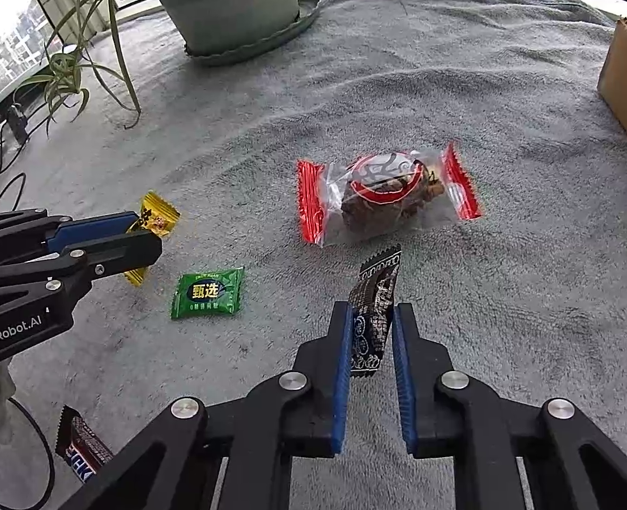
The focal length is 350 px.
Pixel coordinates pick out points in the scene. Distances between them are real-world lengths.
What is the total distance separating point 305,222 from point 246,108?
0.14m

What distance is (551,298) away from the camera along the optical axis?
0.420ft

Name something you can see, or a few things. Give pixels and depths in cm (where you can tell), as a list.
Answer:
- black snack wrapper (373,302): 12.4 cm
- dark chocolate bar (80,446)

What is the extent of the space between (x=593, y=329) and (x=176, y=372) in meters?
0.20

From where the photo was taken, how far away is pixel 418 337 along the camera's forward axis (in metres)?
0.10

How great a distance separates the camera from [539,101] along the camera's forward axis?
0.574ft

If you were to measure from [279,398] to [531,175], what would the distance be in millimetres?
164

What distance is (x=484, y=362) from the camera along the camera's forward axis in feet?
0.42

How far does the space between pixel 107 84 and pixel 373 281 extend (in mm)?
448

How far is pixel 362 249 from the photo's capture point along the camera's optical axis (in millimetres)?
166

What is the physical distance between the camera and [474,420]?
63mm

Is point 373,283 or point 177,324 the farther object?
point 177,324

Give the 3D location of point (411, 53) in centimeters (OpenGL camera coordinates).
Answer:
(7.0, 15.1, -22.4)

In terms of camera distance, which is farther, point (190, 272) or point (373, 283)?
point (190, 272)

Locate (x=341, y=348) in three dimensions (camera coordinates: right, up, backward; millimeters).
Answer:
(7, -26, -96)

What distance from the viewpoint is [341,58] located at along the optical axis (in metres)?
0.24

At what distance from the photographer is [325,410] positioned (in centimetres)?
7.7

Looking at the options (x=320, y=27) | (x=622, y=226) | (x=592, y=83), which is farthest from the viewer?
(x=320, y=27)
